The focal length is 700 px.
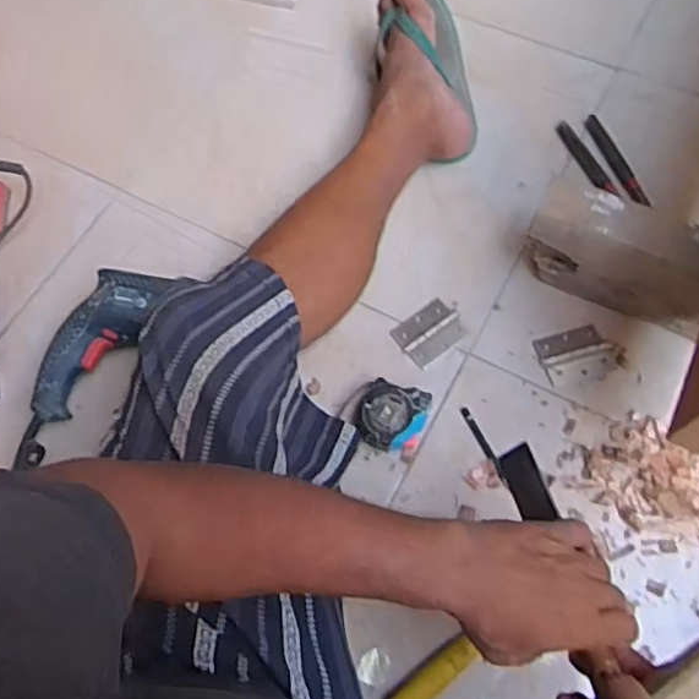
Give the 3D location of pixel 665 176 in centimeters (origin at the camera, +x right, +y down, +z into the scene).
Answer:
(38.8, -21.4, 88.6)

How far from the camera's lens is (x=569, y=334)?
2.691 feet

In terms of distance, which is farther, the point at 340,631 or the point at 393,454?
the point at 393,454

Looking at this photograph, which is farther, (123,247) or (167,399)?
(123,247)

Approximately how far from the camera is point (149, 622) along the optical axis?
545 millimetres

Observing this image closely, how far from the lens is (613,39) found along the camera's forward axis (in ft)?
3.35

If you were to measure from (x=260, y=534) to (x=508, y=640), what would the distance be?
0.19 metres

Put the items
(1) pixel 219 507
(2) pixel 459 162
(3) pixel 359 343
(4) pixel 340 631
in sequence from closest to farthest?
(1) pixel 219 507 → (4) pixel 340 631 → (3) pixel 359 343 → (2) pixel 459 162

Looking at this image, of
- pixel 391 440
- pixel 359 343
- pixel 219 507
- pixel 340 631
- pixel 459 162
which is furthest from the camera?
pixel 459 162

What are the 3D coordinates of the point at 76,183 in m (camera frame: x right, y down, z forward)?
(-0.358, -0.218, 0.896)

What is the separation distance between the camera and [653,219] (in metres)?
0.76

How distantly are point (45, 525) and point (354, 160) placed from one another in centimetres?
59.5

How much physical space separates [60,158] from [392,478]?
0.60 meters

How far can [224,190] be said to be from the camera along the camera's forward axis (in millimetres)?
908

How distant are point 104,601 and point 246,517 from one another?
14.2 cm

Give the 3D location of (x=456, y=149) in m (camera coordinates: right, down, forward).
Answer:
(0.133, -0.252, 0.888)

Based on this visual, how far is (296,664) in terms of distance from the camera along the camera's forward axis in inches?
21.34

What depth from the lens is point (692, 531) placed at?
2.386 ft

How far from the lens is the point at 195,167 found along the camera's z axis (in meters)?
0.92

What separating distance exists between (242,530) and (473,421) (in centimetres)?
39.1

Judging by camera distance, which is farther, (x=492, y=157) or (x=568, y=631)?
(x=492, y=157)

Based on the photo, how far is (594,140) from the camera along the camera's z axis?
94.0 centimetres

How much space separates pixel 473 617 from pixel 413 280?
458 mm
